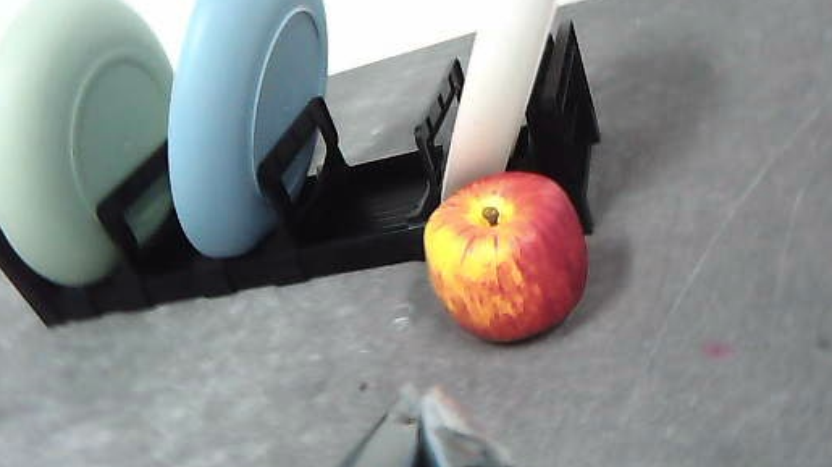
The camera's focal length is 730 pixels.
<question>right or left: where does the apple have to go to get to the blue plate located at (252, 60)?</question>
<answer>left</answer>
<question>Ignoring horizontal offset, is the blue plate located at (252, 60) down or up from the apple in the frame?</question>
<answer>up</answer>
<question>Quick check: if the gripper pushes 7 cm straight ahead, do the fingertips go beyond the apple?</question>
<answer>No.</answer>
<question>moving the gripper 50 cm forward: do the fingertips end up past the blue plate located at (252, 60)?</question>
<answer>Yes.</answer>
